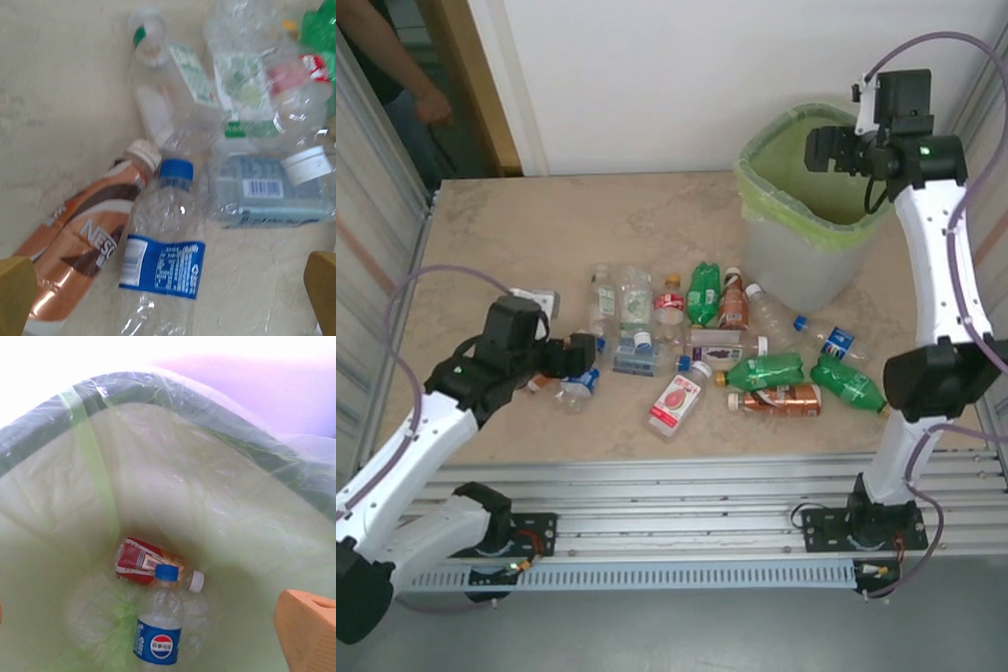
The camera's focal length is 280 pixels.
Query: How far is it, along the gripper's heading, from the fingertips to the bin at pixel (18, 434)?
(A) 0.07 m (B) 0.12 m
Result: (B) 0.12 m
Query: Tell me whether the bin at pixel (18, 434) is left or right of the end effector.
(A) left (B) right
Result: (A) left
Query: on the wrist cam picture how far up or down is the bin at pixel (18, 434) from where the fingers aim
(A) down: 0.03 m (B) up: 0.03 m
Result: (B) up: 0.03 m
